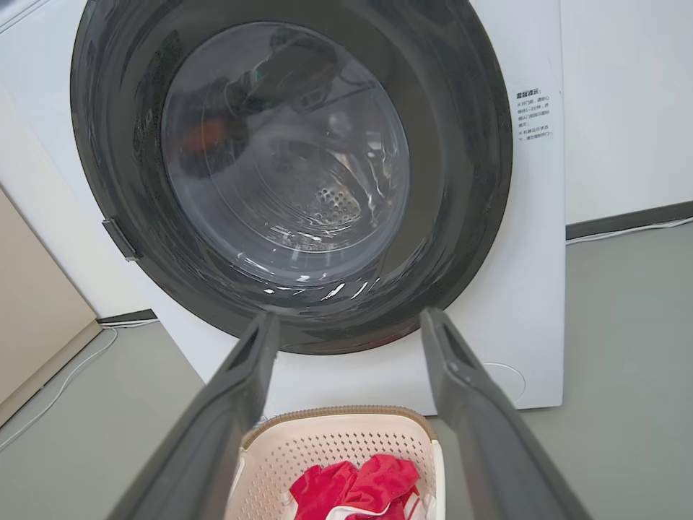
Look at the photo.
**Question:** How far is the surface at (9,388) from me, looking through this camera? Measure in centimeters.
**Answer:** The camera is 105.3 cm from the surface at (9,388).

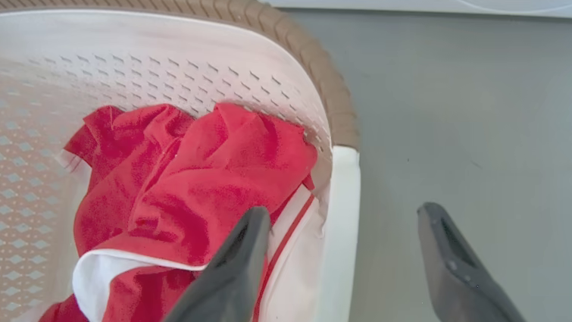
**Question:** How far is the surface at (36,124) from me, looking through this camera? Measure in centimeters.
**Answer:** The camera is 30.1 cm from the surface at (36,124).

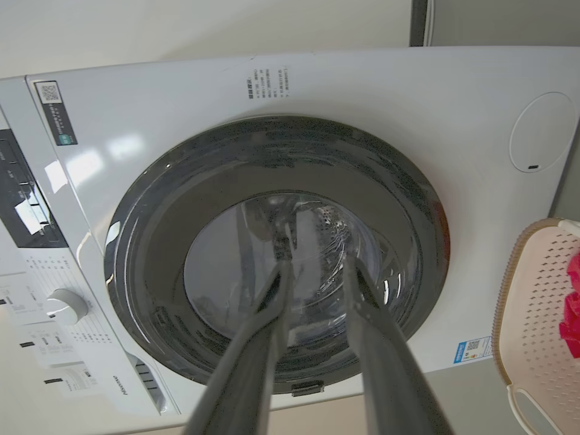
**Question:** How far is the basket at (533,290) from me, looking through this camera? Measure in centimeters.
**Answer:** The camera is 39.6 cm from the basket at (533,290).

